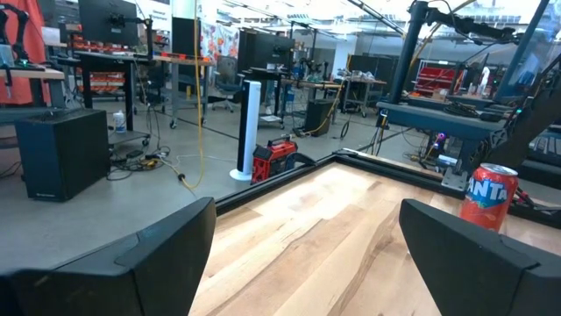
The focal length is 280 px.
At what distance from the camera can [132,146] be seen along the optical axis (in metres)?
3.008

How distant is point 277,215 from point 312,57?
5066 millimetres

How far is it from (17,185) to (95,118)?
2.364 ft

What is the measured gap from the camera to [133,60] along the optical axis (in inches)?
112.17

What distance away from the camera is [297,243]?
1.410 ft

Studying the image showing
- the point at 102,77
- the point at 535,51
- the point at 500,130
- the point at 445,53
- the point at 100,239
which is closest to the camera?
the point at 500,130

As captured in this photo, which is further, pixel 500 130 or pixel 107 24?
pixel 107 24

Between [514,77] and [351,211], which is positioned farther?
[514,77]

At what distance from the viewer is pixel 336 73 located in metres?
5.209

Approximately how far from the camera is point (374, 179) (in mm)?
729

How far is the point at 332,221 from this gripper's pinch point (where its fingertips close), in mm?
410

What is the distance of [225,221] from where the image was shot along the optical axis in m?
0.460

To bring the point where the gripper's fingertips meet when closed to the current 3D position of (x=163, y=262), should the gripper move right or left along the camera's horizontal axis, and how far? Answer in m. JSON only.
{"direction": "left", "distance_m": 0.039}

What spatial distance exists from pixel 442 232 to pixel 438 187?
70.2cm

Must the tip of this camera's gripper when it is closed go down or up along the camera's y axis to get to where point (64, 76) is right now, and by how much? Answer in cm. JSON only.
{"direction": "up", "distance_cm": 57.5}

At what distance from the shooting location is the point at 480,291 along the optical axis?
70 millimetres

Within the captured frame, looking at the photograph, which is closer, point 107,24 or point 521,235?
point 521,235

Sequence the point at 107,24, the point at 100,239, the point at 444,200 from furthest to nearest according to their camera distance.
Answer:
the point at 107,24 → the point at 100,239 → the point at 444,200

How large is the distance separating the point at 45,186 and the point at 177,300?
7.684 feet

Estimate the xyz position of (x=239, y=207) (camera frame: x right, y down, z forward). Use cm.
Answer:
(-7.7, 8.3, 50.9)

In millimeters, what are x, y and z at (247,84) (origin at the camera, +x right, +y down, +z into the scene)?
(-313, -675, 2514)

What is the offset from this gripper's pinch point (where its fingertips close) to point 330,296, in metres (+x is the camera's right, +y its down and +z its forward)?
(0.047, 0.142, 0.228)

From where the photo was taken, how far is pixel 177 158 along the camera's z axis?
2932mm

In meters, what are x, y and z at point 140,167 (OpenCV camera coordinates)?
(-1.312, 0.056, 2.607)

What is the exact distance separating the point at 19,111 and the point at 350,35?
485.9 centimetres

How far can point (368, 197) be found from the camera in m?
0.616

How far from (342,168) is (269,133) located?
10.877ft
